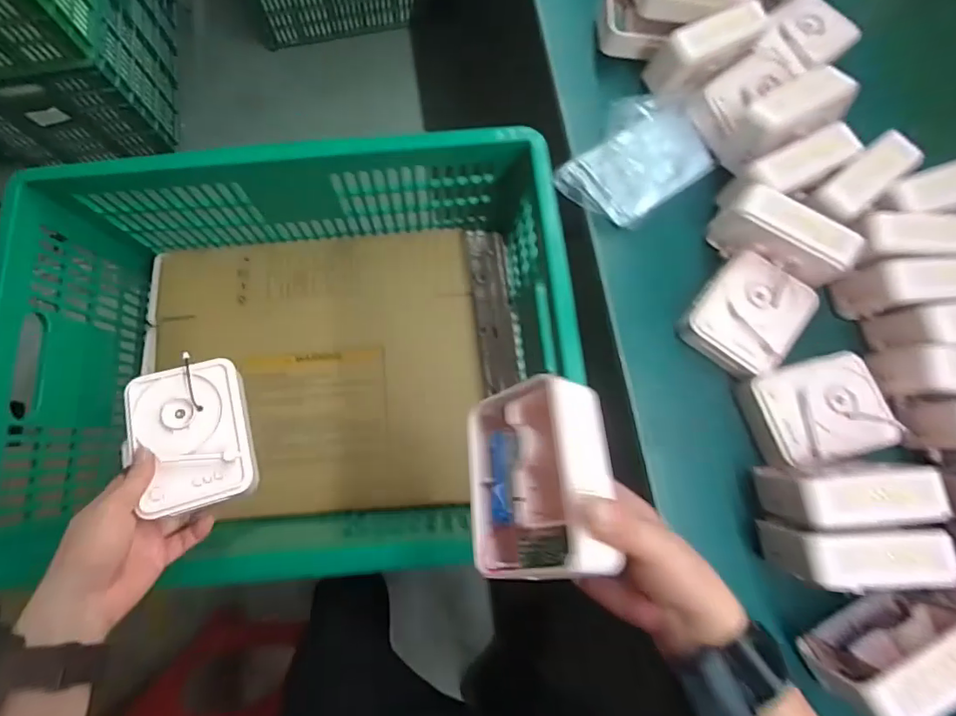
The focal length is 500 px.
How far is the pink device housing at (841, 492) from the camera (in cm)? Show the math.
Opposite edges: (757, 499), (946, 489)
True span ≈ 18.6 cm
Span in the image = √((946 − 757)² + (499 − 489)²) = 189 px
Distance from the camera = focal length × true span ÷ span in the image = 500 × 18.6 ÷ 189 = 49.2 cm
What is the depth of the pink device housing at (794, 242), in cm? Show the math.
Opposite edges: (719, 209), (849, 271)
True span ≈ 16.7 cm
Span in the image = √((849 − 719)² + (271 − 209)²) = 144 px
Distance from the camera = focal length × true span ÷ span in the image = 500 × 16.7 ÷ 144 = 58.0 cm
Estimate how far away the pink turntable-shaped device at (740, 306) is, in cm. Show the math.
Opposite edges: (780, 266), (714, 362)
True span ≈ 13.5 cm
Span in the image = √((780 − 714)² + (362 − 266)²) = 116 px
Distance from the camera = focal length × true span ÷ span in the image = 500 × 13.5 ÷ 116 = 58.2 cm
